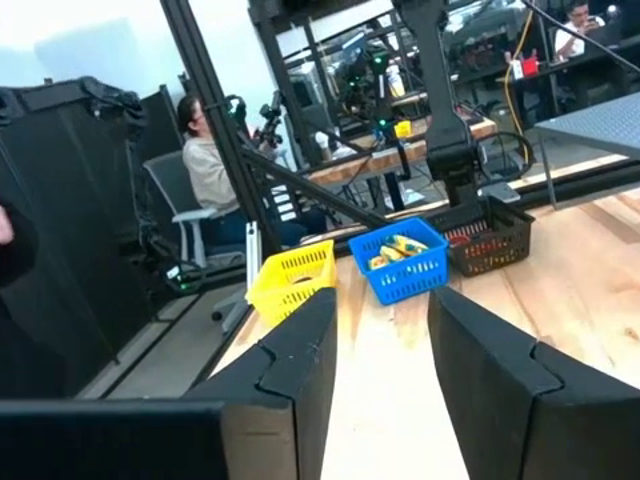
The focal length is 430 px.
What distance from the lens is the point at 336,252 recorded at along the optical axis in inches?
30.86

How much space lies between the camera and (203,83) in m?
0.720

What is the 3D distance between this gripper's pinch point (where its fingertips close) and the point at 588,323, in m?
0.364

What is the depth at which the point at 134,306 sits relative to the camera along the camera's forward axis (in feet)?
9.765

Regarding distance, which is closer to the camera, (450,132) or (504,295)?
(504,295)

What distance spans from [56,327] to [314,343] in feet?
8.976

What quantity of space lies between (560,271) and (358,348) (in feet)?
0.822

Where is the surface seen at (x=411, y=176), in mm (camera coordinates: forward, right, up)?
(1675, 359, 248)

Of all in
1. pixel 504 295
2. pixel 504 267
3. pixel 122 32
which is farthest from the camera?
pixel 122 32

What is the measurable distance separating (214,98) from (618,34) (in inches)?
160.27

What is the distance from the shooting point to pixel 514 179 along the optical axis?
0.787 metres

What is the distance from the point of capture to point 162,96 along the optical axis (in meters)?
3.617

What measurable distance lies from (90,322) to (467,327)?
2.896 metres

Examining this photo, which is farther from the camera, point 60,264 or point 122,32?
point 122,32

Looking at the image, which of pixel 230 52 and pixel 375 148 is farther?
pixel 230 52

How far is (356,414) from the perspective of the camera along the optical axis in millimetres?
388

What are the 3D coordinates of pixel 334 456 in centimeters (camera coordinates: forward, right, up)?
(35.1, 1.2, -17.6)

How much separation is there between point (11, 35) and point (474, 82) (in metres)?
3.306

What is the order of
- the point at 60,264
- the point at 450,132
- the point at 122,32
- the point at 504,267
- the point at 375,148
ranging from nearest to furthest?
the point at 504,267 < the point at 450,132 < the point at 375,148 < the point at 60,264 < the point at 122,32

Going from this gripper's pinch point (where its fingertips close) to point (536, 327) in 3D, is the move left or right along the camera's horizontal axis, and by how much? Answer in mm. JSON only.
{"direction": "right", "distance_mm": 192}

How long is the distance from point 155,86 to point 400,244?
3547 mm

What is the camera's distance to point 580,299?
0.421 metres

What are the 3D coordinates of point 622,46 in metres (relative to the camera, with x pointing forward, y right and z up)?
(3.425, 2.542, 1.635)

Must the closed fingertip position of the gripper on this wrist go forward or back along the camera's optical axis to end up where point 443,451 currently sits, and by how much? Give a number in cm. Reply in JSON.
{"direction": "forward", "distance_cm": 20.8}

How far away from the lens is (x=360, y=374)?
0.440 meters

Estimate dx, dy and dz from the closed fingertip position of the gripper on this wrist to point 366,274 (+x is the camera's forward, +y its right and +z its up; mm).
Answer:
(424, 39, -24)

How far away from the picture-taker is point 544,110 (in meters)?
3.511
